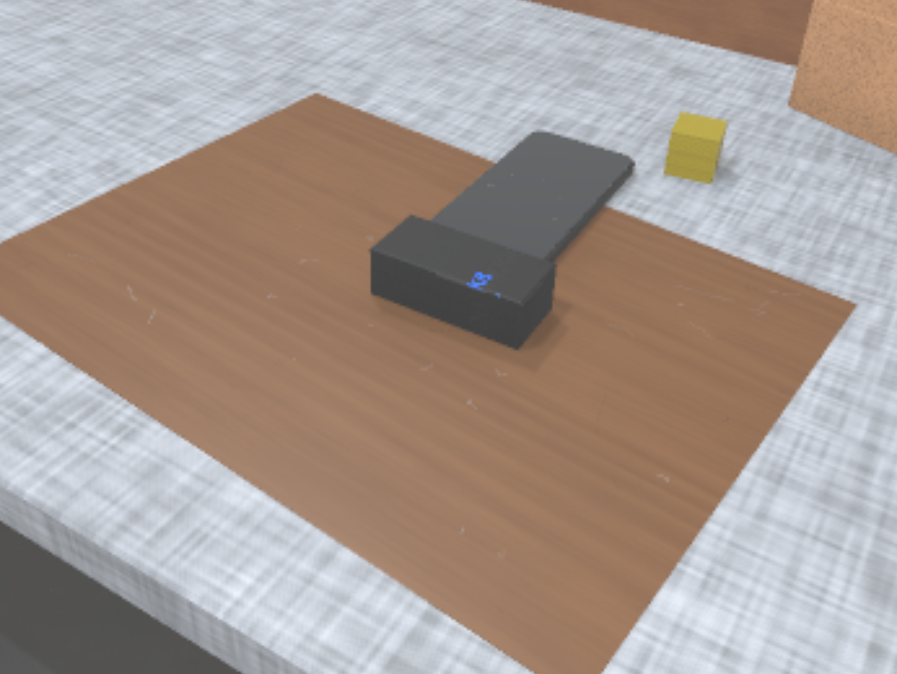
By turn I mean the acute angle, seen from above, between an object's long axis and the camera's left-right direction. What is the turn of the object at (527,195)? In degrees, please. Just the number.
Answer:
59
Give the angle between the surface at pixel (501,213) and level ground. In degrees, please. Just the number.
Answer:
0
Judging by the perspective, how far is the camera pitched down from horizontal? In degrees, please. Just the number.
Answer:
39
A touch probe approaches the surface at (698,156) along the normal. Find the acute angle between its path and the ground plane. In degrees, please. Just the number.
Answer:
0
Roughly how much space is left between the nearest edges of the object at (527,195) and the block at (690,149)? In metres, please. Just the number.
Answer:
0.02
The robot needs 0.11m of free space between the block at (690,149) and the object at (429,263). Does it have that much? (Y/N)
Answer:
Y.
